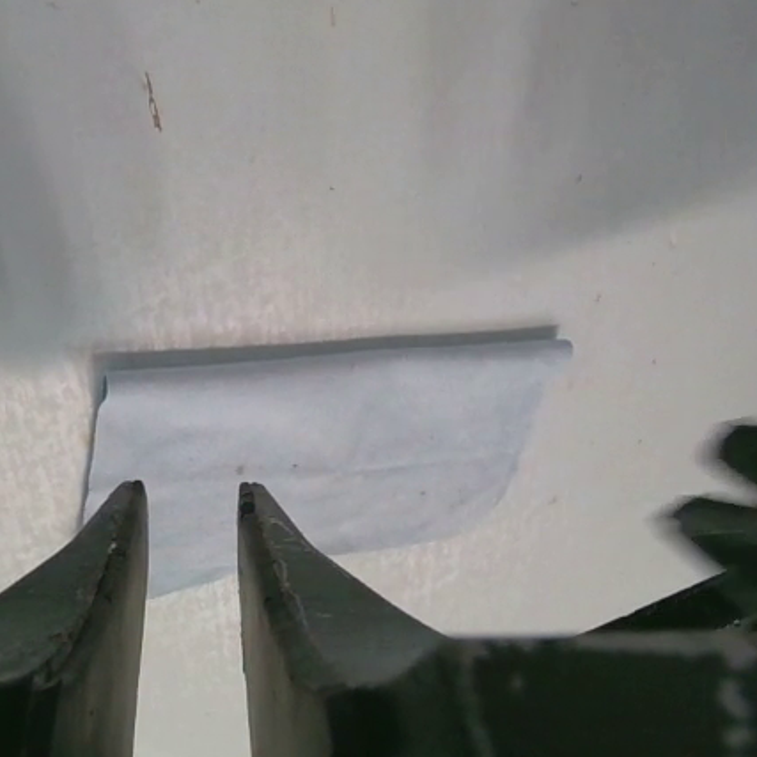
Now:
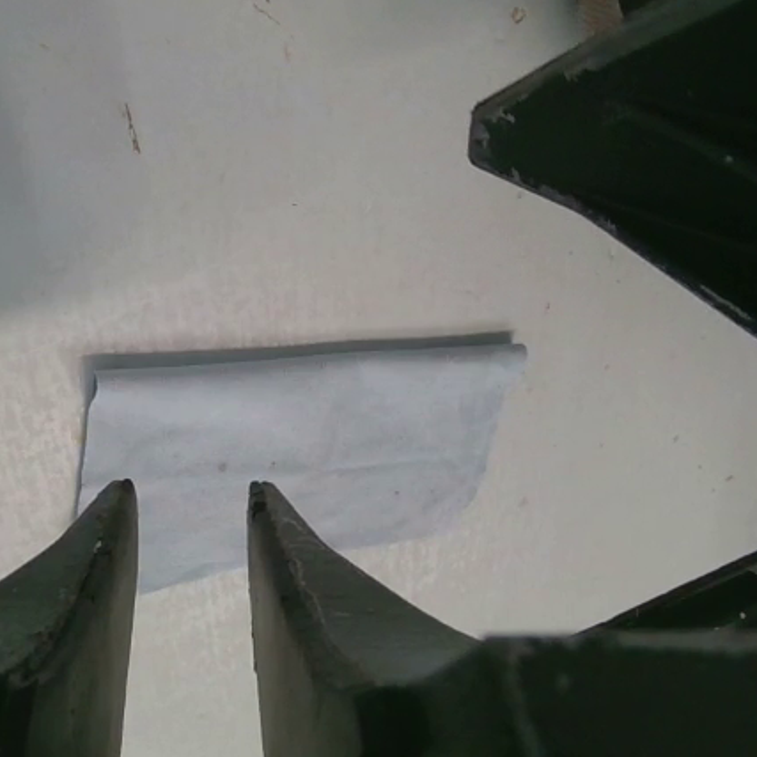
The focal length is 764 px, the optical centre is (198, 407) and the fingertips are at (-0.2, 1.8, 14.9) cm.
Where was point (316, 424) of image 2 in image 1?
[342, 425]
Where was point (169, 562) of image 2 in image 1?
[181, 566]
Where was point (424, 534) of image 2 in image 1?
[448, 534]
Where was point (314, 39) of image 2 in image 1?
[364, 0]
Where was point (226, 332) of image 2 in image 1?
[249, 328]
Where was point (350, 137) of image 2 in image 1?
[397, 113]
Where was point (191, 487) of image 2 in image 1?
[206, 491]
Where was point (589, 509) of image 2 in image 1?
[620, 507]
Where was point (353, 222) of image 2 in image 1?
[395, 208]
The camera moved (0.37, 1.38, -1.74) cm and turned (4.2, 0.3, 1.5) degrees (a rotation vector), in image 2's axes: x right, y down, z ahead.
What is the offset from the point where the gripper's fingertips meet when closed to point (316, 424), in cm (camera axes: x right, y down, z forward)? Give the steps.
Match in image 1: (342, 425)
Lens distortion: small
Without the rotation = (342, 425) rotated by (-4.2, -0.3, -1.5) degrees = (340, 477)
Shift in y = 477 - 424 = 53 px
Pixels from centre = 477 - 407 = 70 px
Depth = (focal length × move down - pixels from centre × move ahead) / shift = (764 × 1.38 - 70 × (-1.74)) / 53 = (1054.32 - (-121.8)) / 53 = 1176.12 / 53 = 22.2 cm
Right of the camera = (x - centre x) × depth / focal length = (316 - 198) × 22.2 / 764 = 3.4 cm
Down from the camera = (y - centre y) × depth / focal length = (424 - 407) × 22.2 / 764 = 0.5 cm
From the fingertips = (right, down, depth) - fingertips = (3.4, 0.5, 22.2) - (-0.2, 1.8, 14.9) = (3.6, -1.3, 7.3) cm
Would closing now pinch that exact spot? no
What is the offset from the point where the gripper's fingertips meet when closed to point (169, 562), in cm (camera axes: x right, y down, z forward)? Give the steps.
Match in image 1: (181, 566)
Lens distortion: small
Without the rotation = (181, 566) rotated by (-4.2, -0.3, -1.5) degrees = (182, 626)
Shift in y = 626 - 562 = 64 px
Pixels from centre = 626 - 407 = 219 px
Depth = (focal length × move down - pixels from centre × move ahead) / shift = (764 × 1.38 - 219 × (-1.74)) / 64 = (1054.32 - (-381.06)) / 64 = 1435.38 / 64 = 22.4 cm
Right of the camera = (x - centre x) × depth / focal length = (169 - 198) × 22.4 / 764 = -0.9 cm
Down from the camera = (y - centre y) × depth / focal length = (562 - 407) × 22.4 / 764 = 4.5 cm
From the fingertips = (right, down, depth) - fingertips = (-0.9, 4.5, 22.4) - (-0.2, 1.8, 14.9) = (-0.7, 2.7, 7.5) cm
Would closing now pinch that exact spot? no
